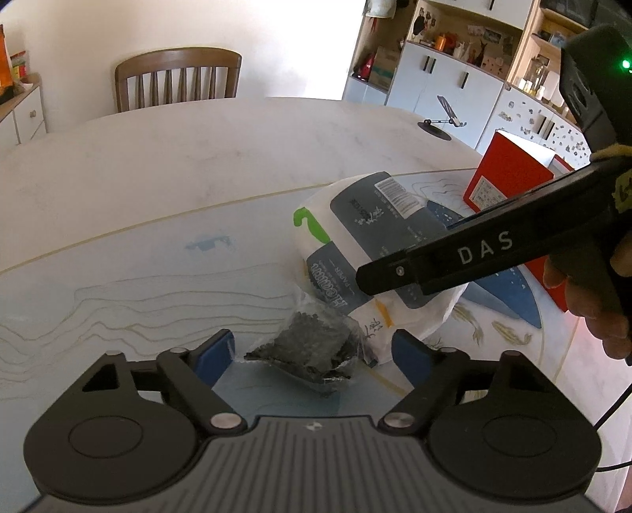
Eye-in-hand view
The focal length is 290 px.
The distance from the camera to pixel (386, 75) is 90.0 in.
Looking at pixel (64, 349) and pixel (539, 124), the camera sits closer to pixel (64, 349).
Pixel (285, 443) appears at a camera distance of 2.1 in.
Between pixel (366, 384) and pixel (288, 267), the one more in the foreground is pixel (366, 384).
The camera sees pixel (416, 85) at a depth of 81.5 in.
